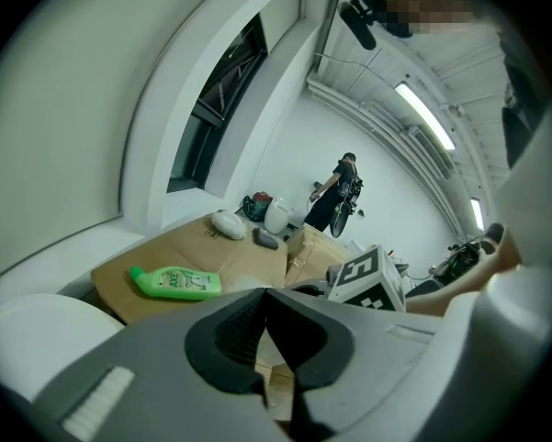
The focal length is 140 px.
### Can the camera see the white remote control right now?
no

